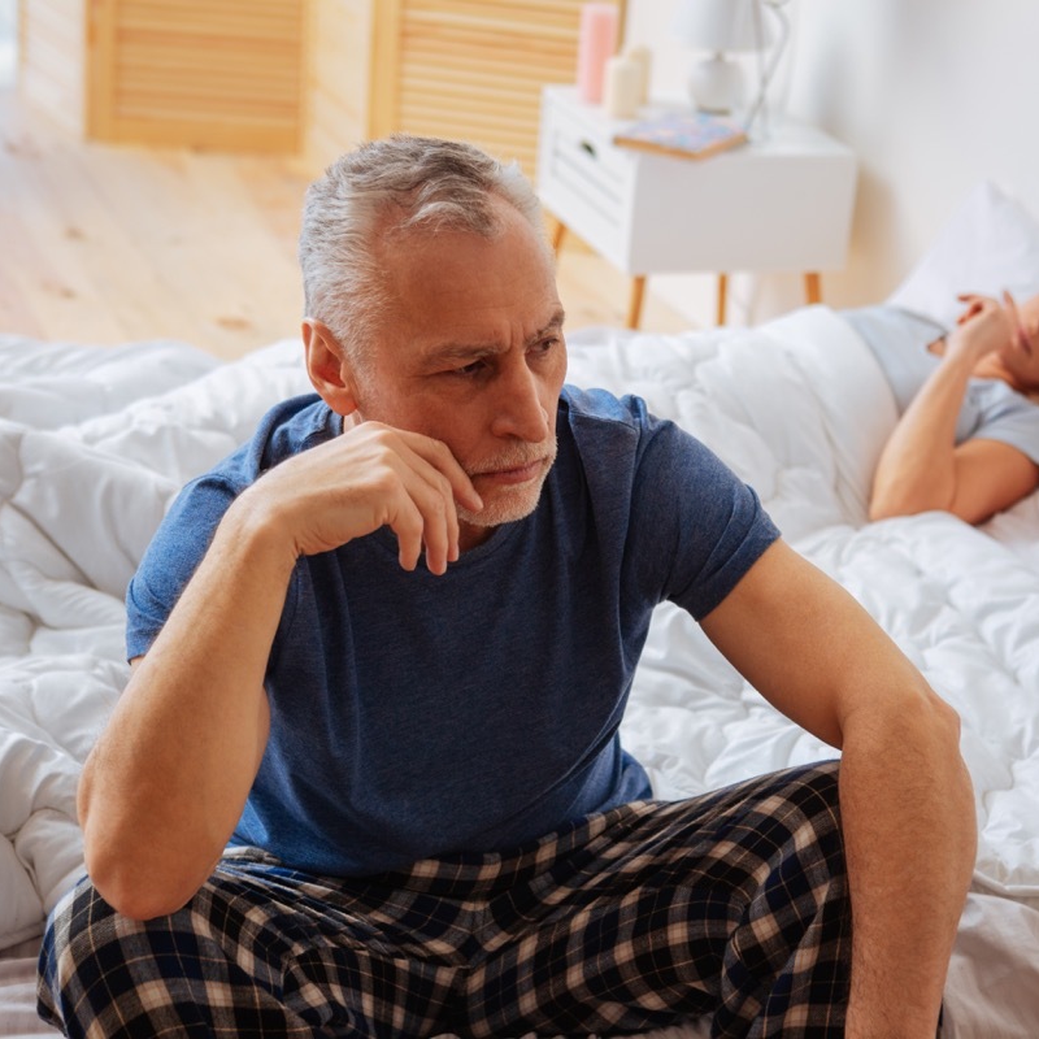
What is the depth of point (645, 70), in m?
3.316
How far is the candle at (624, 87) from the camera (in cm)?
326.2
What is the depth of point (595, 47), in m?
3.438
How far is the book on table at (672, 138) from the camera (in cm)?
310.5
